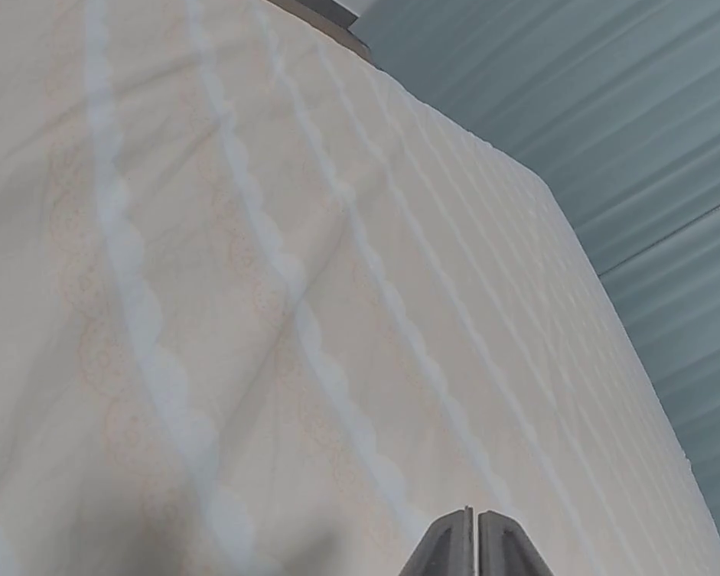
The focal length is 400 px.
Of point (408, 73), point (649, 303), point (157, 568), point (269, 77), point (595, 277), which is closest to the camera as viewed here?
point (157, 568)

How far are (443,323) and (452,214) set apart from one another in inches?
6.48

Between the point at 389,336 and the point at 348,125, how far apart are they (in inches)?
8.04

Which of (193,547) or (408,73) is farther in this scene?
(408,73)

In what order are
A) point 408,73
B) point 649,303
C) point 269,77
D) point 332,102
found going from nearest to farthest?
1. point 269,77
2. point 332,102
3. point 649,303
4. point 408,73

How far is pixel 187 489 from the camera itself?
0.125m

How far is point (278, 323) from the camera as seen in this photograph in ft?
0.618

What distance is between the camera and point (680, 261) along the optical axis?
0.994 metres

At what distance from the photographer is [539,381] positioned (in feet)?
1.132

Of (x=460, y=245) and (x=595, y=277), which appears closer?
(x=460, y=245)

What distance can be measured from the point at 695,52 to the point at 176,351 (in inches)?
62.22

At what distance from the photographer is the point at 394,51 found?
1702 mm

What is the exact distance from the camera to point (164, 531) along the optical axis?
0.113 meters

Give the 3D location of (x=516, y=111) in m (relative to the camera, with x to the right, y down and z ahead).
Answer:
(0.552, -0.678, 1.342)

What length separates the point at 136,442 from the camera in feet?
0.405

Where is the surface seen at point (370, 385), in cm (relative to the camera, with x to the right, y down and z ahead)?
(0.4, 5.1, 20.6)

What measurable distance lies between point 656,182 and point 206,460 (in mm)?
1405

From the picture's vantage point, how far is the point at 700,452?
951 mm

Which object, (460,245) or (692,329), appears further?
(692,329)

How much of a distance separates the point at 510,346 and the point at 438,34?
65.93 inches

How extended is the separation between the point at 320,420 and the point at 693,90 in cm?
148.4

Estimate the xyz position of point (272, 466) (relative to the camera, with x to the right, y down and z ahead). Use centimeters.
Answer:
(-3.6, 6.8, 14.9)

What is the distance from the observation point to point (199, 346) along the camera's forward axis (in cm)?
15.7
